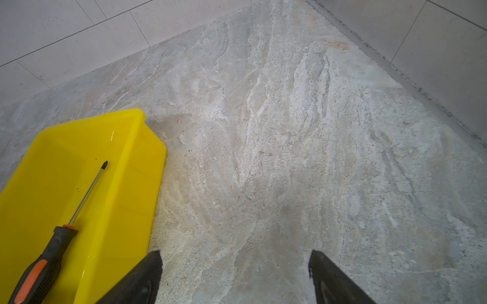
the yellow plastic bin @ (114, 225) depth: 6.6in
